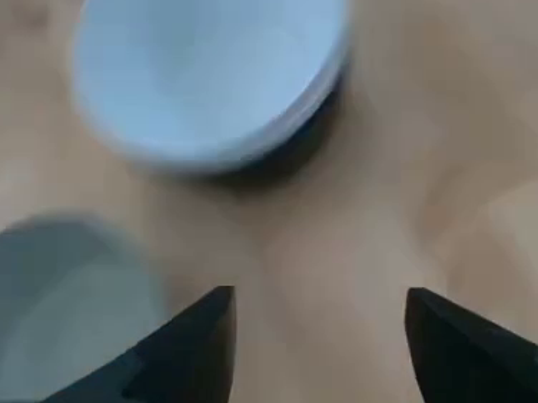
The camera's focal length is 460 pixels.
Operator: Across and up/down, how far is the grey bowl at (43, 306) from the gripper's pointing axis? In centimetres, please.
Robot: 17.2 centimetres to the left, then 9.3 centimetres down
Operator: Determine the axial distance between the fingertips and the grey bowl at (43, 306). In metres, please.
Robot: 0.170 metres
